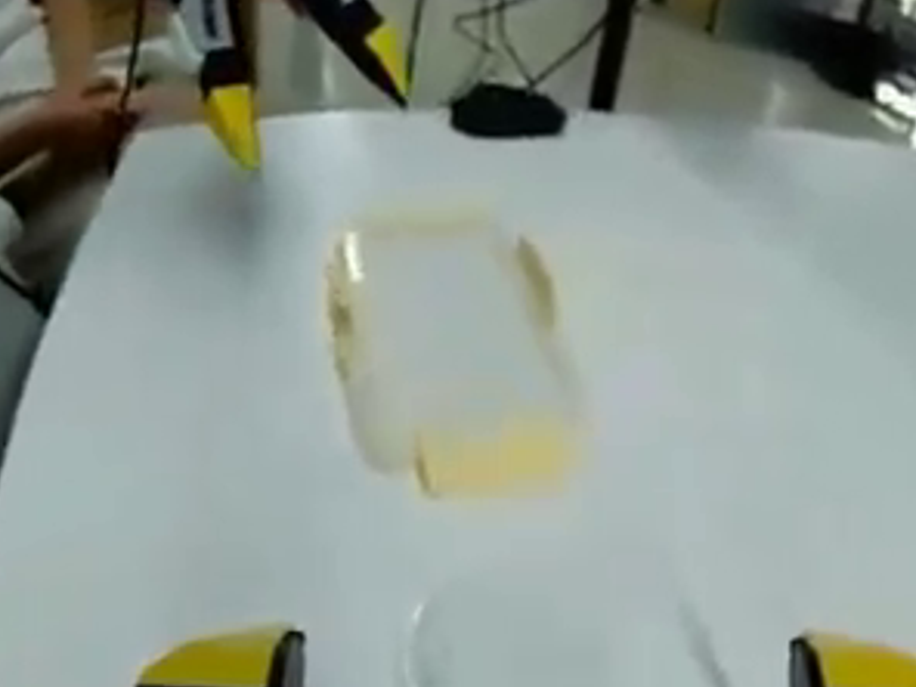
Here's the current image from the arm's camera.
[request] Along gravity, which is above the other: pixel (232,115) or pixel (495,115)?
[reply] pixel (232,115)
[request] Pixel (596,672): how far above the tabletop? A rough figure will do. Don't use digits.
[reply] zero centimetres
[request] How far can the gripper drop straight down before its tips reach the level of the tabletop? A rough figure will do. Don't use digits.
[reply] nine centimetres
